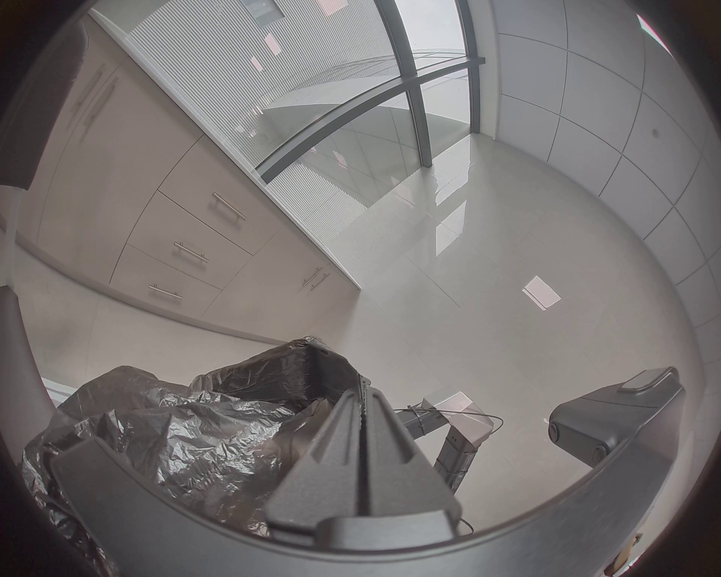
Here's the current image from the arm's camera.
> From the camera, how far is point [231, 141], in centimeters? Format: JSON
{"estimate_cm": 76.6}
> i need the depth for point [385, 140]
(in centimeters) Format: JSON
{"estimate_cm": 125.9}
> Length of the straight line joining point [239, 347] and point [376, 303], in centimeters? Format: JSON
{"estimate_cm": 94.4}
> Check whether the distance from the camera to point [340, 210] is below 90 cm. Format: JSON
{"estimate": false}
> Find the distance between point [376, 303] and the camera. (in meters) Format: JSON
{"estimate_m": 1.355}
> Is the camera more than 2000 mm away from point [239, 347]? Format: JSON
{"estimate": false}
